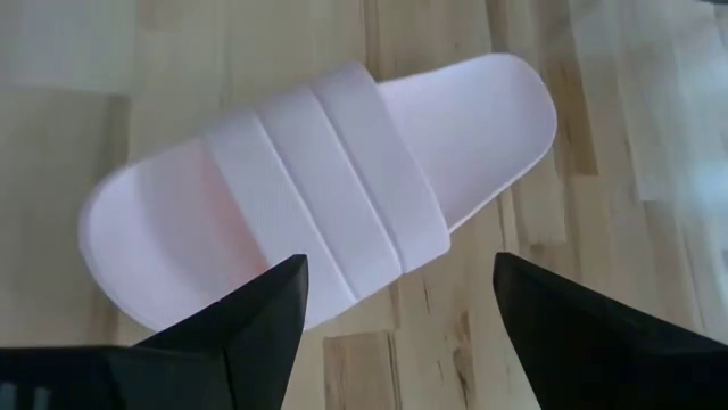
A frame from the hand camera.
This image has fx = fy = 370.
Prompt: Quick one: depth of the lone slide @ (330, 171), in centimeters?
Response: ~14.1 cm

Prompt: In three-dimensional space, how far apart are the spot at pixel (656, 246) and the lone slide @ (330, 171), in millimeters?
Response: ~285 mm

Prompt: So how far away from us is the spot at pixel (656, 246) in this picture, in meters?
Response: ~0.287 m

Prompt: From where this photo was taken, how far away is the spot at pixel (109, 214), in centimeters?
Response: ~14.5 cm

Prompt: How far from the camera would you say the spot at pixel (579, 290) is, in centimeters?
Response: ~7.9 cm

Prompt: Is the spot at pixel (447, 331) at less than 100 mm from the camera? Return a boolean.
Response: false

